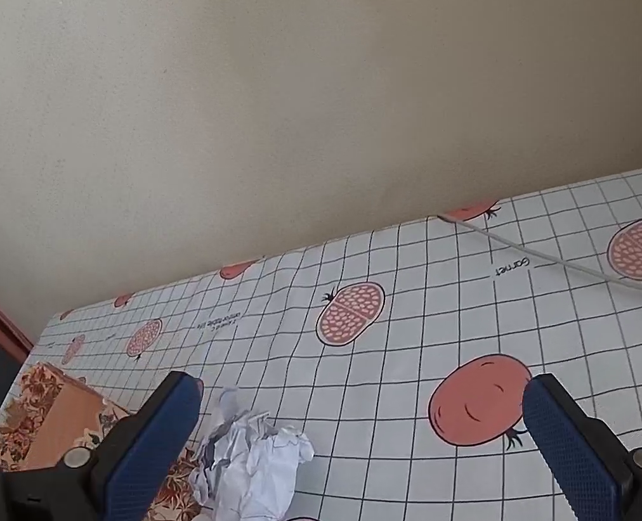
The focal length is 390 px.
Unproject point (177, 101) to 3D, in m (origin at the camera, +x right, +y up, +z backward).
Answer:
(-0.177, 0.191, -0.424)

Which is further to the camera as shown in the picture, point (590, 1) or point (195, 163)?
point (195, 163)

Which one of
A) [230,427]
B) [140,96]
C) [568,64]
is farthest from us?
[140,96]

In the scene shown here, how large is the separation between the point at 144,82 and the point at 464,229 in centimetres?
40.9

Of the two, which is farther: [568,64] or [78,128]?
[78,128]

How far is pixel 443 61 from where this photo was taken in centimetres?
32.3

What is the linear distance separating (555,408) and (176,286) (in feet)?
1.787

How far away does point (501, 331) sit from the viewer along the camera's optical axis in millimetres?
250

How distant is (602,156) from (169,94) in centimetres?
50.3

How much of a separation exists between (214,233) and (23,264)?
74.5 cm

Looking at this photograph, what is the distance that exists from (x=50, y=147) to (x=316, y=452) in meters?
0.630

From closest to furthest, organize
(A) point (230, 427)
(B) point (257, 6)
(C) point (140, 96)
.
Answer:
(A) point (230, 427)
(B) point (257, 6)
(C) point (140, 96)

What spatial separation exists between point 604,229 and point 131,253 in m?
0.704

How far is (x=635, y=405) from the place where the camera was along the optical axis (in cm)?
16.0

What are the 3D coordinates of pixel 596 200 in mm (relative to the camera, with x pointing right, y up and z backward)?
(241, 54, -279)

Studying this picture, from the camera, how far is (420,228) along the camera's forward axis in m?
0.370

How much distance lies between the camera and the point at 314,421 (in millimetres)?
275

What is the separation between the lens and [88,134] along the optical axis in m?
0.492

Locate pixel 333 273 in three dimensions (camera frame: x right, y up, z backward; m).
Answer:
(0.012, -0.013, -0.392)

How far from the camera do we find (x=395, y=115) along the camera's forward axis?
0.377 m

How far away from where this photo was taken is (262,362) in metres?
0.349

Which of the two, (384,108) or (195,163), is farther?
(195,163)

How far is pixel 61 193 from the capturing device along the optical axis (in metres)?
0.603
